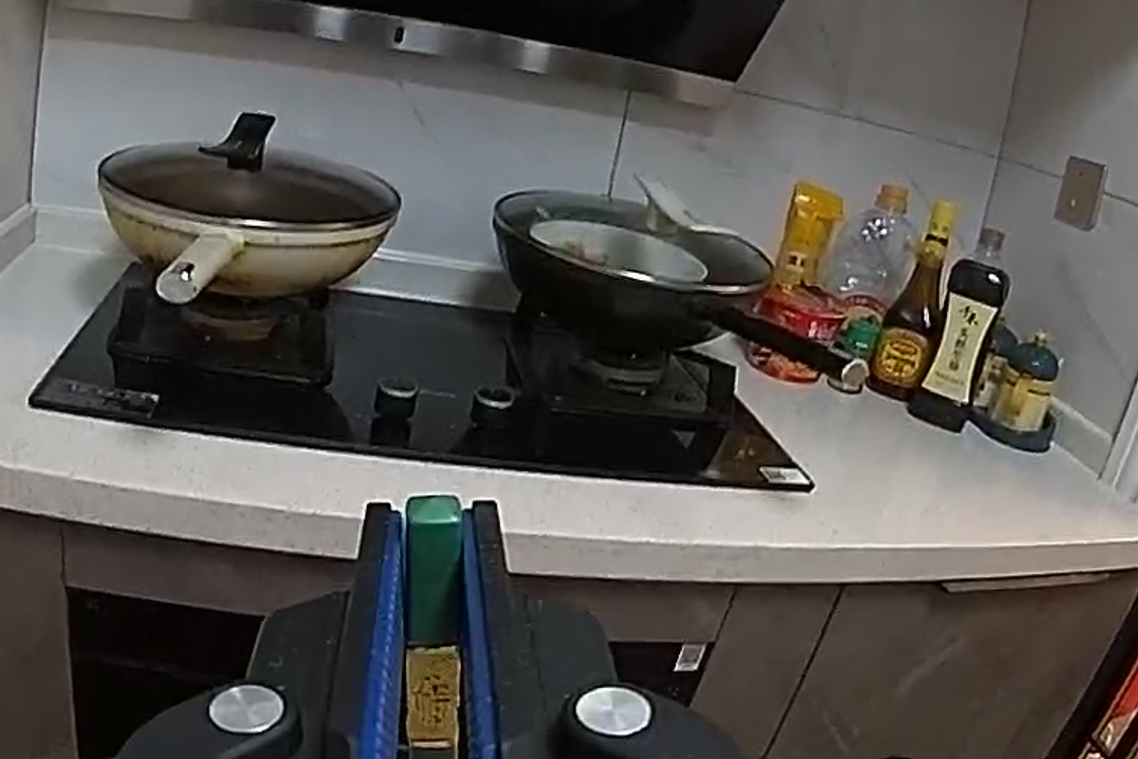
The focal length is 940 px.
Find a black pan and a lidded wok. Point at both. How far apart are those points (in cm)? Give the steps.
Black pan: at (626, 264), depth ≈ 98.2 cm
Lidded wok: at (247, 226), depth ≈ 83.4 cm
Gap across the image ≈ 37.6 cm
Depth gap = 98.2 - 83.4 = 14.8 cm
Total distance = sqrt(gap across the image^2 + depth gap^2) = sqrt(37.6^2 + 14.8^2) = 40.4 cm
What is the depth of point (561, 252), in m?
0.929
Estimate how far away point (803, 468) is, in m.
0.915
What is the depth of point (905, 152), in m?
1.284
